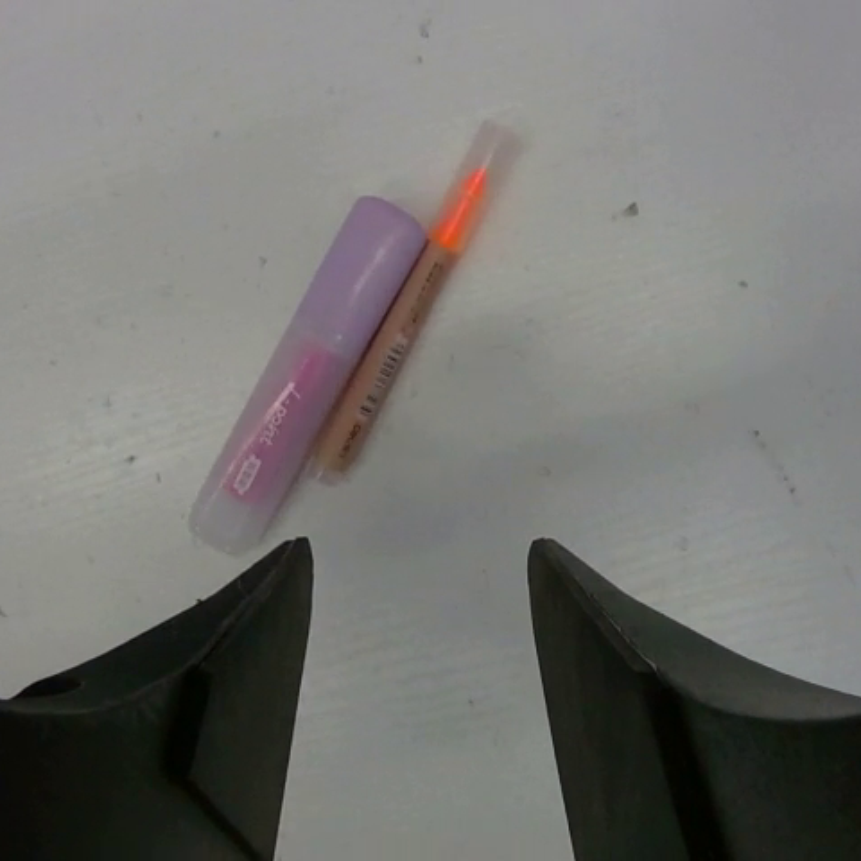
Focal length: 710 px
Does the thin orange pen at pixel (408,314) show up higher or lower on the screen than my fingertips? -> higher
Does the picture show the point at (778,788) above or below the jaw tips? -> below
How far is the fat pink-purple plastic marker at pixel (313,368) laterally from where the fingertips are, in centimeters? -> left 3.2 centimeters
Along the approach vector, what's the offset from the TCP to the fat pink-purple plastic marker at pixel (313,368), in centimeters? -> 7.1 centimeters
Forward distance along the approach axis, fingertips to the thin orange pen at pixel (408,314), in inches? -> 3.3 inches
